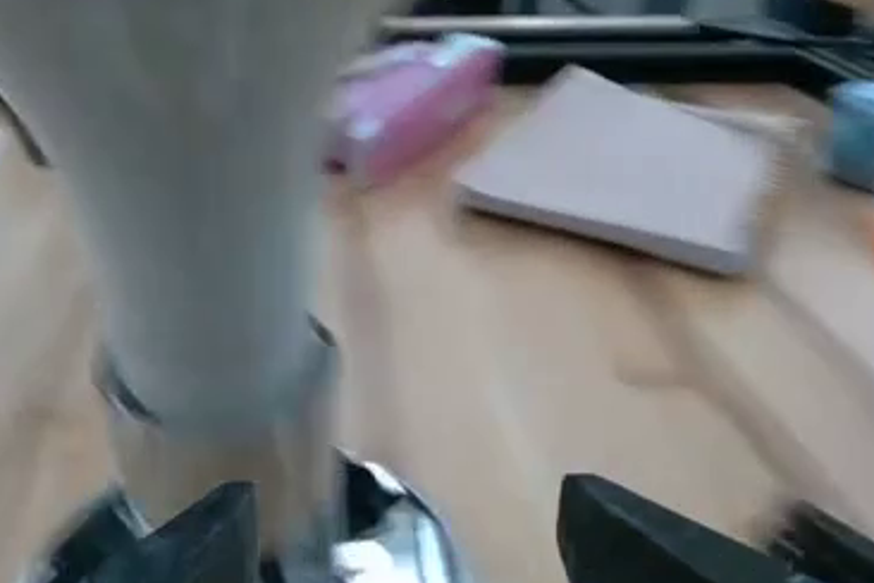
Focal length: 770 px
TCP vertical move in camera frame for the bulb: up
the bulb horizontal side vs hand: left
